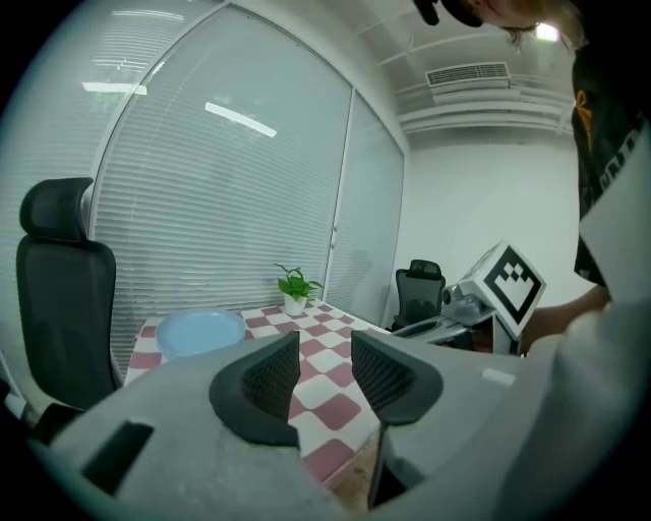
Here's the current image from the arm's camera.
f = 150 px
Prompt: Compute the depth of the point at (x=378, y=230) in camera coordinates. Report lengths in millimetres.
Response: Approx. 1363 mm.

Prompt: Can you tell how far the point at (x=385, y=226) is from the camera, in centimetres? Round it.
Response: Approx. 145 cm.

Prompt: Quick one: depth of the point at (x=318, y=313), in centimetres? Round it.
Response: Approx. 69 cm.

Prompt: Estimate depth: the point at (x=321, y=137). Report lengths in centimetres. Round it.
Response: Approx. 77 cm.

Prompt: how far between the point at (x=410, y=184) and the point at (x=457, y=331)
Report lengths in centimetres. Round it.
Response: Approx. 219 cm.

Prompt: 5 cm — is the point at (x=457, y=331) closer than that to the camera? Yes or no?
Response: No.

